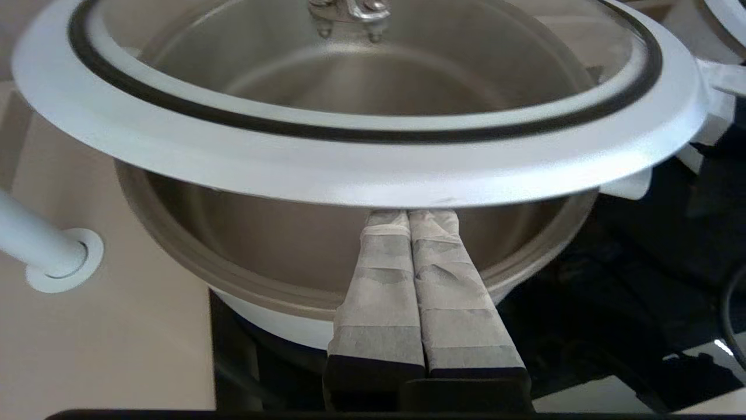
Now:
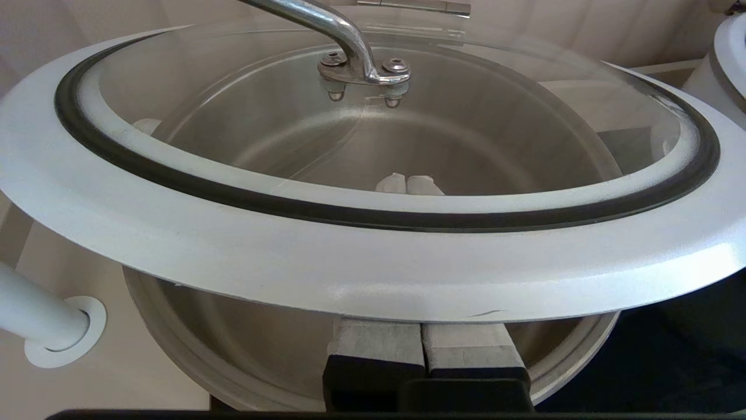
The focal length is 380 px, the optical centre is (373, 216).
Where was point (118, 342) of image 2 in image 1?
[116, 271]
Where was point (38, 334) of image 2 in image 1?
[39, 261]
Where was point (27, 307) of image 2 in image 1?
[27, 232]
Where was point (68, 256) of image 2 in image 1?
[61, 192]
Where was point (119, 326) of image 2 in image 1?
[117, 257]
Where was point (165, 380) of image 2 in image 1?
[164, 304]
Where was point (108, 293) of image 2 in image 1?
[104, 226]
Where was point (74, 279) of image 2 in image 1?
[69, 213]
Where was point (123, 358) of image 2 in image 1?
[123, 285]
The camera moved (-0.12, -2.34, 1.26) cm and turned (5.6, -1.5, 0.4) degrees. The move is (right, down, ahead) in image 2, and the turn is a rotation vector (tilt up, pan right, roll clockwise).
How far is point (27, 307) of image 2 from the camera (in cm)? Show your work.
Same point in image 1: (27, 232)
Lens distortion: small
Without the rotation = (27, 232) rotated by (-5.6, 1.5, -0.4) degrees = (42, 271)
Parallax in y = 271 - 307 = -36 px
Pixels from centre = 271 - 216 = 55 px
Depth = (focal length * move down - pixels from centre * move ahead) / parallax = (380 * (-2.34) - 55 * 1.26) / (-36) = (-889.2 - 69.3) / (-36) = -958.5 / (-36) = 26.6 cm
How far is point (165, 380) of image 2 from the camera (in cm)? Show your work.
Same point in image 1: (164, 304)
Lens distortion: small
Without the rotation = (164, 304) rotated by (-5.6, 1.5, -0.4) degrees = (172, 344)
Parallax in y = 344 - 380 = -36 px
Pixels from centre = 344 - 216 = 128 px
Depth = (focal length * move down - pixels from centre * move ahead) / parallax = (380 * (-2.34) - 128 * 1.26) / (-36) = (-889.2 - 161.28) / (-36) = -1050.48 / (-36) = 29.2 cm
